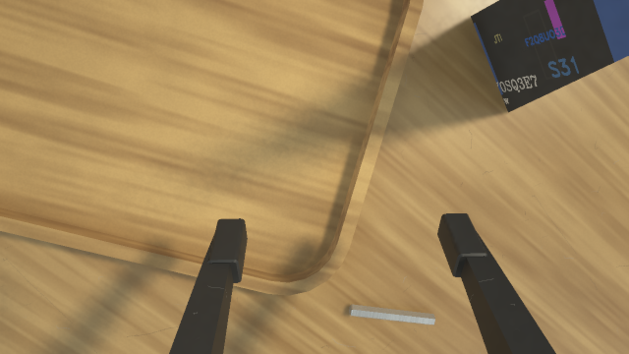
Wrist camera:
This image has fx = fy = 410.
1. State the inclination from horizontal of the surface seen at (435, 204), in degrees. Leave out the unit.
0
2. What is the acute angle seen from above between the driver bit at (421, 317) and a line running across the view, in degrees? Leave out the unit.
10
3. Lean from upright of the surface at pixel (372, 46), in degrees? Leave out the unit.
90
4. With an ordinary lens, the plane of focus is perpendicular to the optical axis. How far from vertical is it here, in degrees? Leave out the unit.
81
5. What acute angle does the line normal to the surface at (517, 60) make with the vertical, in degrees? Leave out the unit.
90
